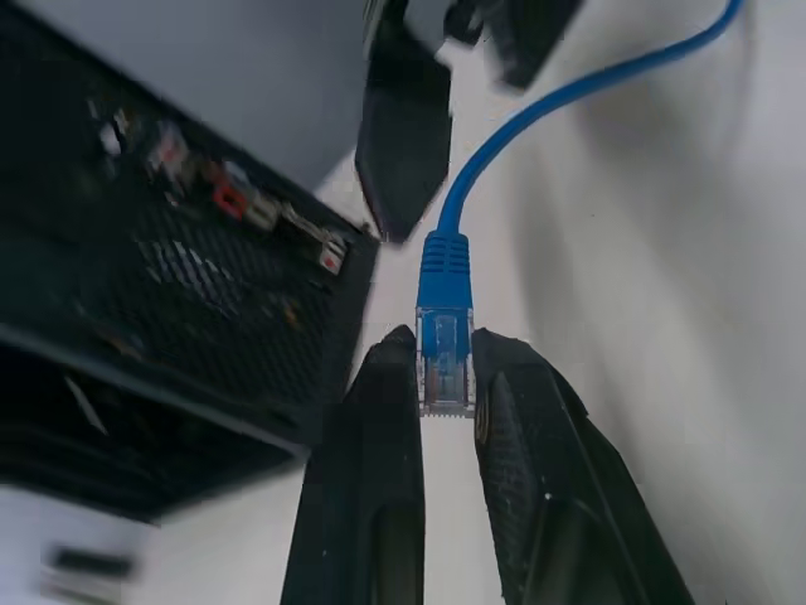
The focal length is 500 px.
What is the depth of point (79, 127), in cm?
27.7
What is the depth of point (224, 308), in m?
0.290
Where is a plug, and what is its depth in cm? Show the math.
Pixel: (446, 378)
Opposite edges: (441, 232), (447, 414)
Apparent size = √((447 - 441)² + (414 - 232)²) = 182 px
Real size ≈ 3.7 cm
Distance = focal length × real size / apparent size = 500 × 3.7 / 182 = 10.2 cm
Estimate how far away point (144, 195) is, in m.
0.284
